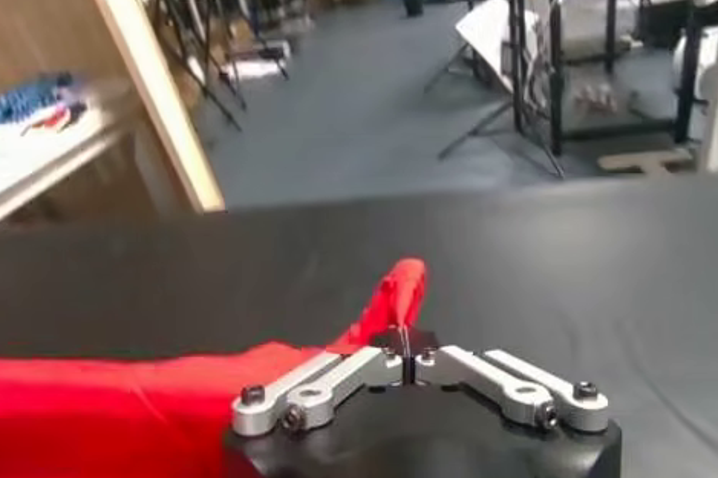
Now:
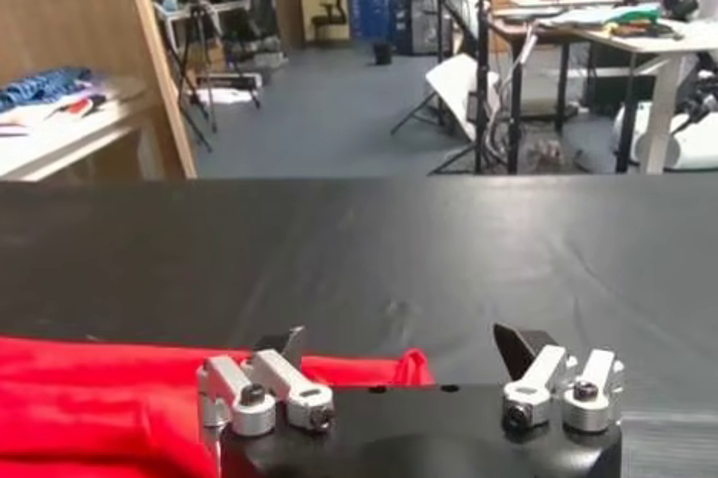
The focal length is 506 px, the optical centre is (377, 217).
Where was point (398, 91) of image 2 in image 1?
[431, 43]
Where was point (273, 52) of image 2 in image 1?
[299, 17]
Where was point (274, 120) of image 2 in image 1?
[303, 89]
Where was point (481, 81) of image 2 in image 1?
[515, 30]
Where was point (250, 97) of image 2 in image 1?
[277, 68]
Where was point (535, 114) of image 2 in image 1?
[580, 55]
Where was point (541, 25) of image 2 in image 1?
out of view
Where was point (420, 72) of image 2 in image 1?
[451, 22]
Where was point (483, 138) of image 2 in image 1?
[521, 94]
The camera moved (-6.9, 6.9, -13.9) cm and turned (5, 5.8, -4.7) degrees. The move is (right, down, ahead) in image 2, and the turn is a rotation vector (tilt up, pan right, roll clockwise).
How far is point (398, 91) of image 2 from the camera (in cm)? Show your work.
In image 1: (431, 43)
Lens distortion: small
Corrected for the turn = (431, 43) rotated by (-5, -5.8, 4.7) degrees = (391, 95)
Parallax in x = 391 - 398 = -7 px, too small to triangulate
Depth ≈ 436.9 cm
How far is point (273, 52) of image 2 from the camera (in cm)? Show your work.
In image 1: (299, 17)
Lens distortion: small
Corrected for the turn = (299, 17) rotated by (-5, -5.8, 4.7) degrees = (264, 56)
Parallax in x = 264 - 273 = -9 px, too small to triangulate
Depth ≈ 570.3 cm
